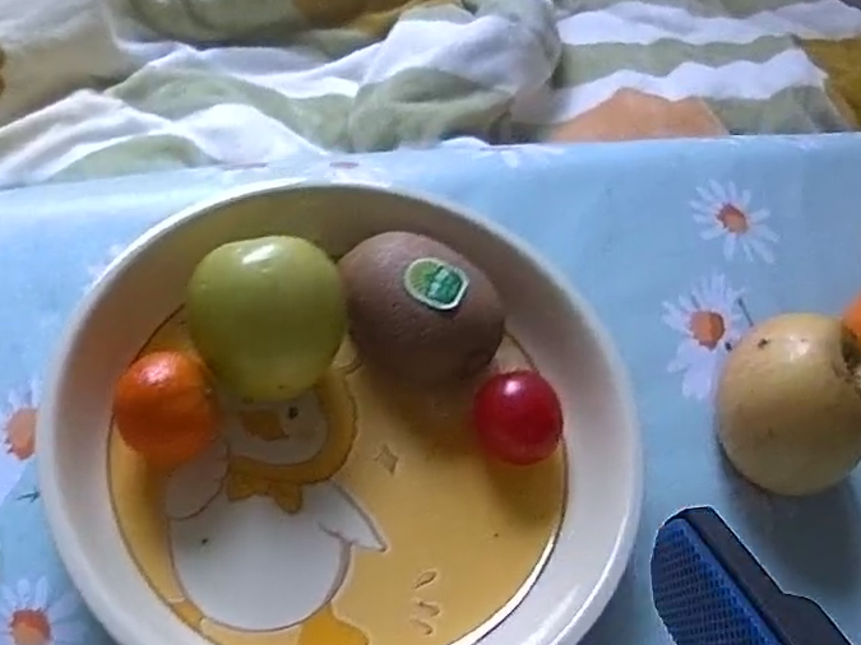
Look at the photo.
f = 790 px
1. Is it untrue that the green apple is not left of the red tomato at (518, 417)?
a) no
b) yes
b) yes
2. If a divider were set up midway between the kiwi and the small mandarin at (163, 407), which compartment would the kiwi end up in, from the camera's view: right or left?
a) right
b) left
a) right
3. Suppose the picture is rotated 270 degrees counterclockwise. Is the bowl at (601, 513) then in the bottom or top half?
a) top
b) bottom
b) bottom
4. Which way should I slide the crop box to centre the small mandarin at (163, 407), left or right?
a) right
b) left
b) left
